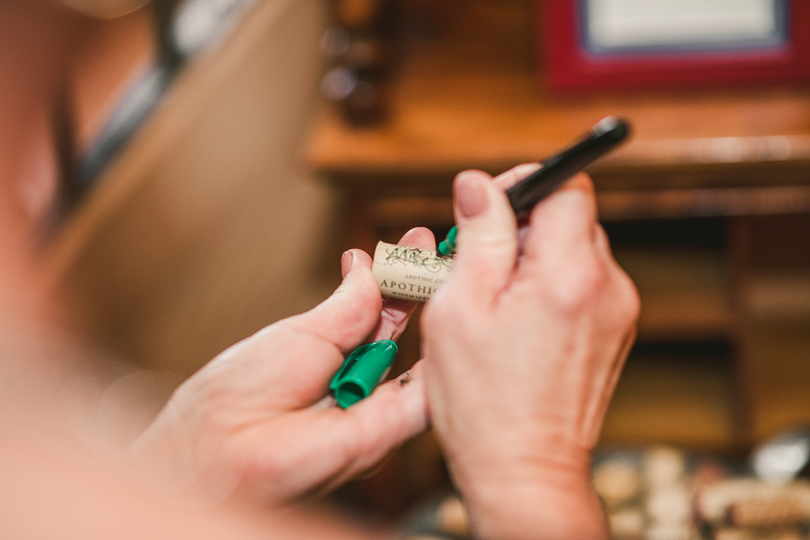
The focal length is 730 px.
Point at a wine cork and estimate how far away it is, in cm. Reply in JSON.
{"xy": [409, 271], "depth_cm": 30.5}
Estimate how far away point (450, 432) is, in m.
0.278
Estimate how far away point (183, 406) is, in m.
0.291
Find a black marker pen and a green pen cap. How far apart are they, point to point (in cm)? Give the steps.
Black marker pen: at (558, 171), depth ≈ 27.9 cm
Green pen cap: at (362, 372), depth ≈ 30.4 cm
Offset in the image plane ≈ 11.2 cm
Depth offset = 30.4 - 27.9 = 2.5 cm
Distance = √(offset in the image plane² + depth offset²) = √(11.2² + 2.5²) = 11.5 cm
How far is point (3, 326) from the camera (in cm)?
19.6
